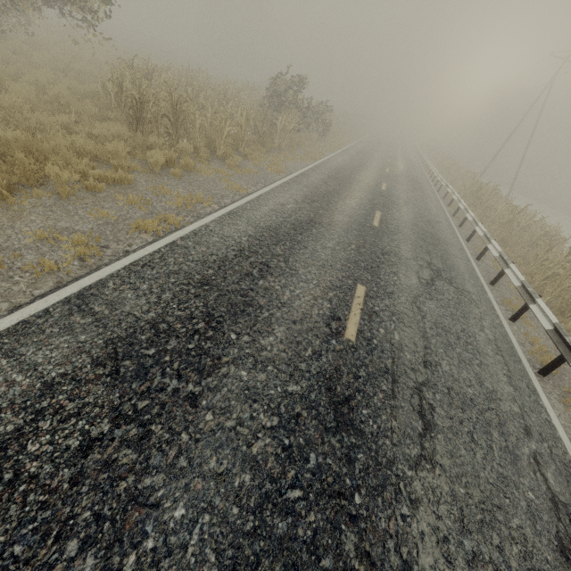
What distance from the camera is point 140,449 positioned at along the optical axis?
247 centimetres

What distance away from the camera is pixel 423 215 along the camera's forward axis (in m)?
12.6

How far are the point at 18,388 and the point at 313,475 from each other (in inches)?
111

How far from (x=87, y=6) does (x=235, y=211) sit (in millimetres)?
10604

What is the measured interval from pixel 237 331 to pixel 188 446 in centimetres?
155

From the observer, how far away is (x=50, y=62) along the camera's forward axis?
12969 mm

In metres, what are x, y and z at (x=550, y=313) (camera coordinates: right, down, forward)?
(5.58, 0.59, 6.02)

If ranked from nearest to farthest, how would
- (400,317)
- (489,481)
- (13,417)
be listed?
(13,417), (489,481), (400,317)

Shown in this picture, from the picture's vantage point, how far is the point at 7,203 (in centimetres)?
487

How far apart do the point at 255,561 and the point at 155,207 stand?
20.5 feet

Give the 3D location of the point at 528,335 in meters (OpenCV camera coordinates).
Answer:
(5.97, 1.22, 7.01)

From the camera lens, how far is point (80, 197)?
5.71 metres

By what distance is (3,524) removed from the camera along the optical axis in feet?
6.27

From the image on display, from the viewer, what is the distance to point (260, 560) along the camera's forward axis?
7.01ft

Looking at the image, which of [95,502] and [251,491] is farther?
[251,491]

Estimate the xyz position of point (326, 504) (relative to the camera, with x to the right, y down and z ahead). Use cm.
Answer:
(37, 197, 256)

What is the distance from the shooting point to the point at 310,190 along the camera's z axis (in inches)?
405

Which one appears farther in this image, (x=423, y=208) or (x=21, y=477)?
(x=423, y=208)

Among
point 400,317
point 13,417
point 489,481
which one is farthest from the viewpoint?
point 400,317

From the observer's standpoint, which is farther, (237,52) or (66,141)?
(237,52)

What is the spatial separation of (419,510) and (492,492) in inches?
44.2

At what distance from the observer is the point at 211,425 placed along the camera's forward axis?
2.80m
